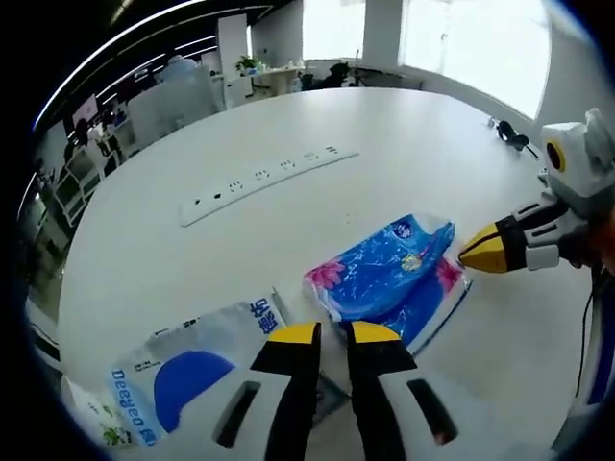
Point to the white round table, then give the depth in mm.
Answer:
[288, 124], 416 mm

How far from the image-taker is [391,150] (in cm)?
33.3

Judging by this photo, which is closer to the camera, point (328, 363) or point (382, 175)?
point (328, 363)

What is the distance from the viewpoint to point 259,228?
0.21m

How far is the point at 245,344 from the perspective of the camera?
12.8 centimetres

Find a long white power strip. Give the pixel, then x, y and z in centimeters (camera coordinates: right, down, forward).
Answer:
[264,178], at (-8.8, -8.3, 27.2)

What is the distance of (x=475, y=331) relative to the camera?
13.5cm

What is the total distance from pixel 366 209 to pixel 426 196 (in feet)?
0.31

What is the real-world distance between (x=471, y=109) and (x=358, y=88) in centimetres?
80.6

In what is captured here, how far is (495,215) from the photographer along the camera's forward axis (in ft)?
0.76

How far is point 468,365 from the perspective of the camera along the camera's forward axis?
0.12m

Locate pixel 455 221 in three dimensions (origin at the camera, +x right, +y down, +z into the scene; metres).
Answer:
(0.163, -0.019, 0.222)

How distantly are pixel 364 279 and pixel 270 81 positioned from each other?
432.9 cm

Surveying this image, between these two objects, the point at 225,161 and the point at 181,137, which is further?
the point at 181,137

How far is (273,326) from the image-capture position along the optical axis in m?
0.13

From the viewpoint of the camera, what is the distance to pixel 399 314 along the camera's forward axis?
143mm

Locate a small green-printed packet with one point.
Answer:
[96,423]

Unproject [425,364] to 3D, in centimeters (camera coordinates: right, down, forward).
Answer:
(7.8, 10.1, 12.4)

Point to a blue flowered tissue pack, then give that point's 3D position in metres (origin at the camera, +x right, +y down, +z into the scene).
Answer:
(384, 279), at (0.046, 0.034, 0.156)

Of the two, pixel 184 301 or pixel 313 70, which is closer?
pixel 184 301

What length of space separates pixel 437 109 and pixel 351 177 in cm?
74.5
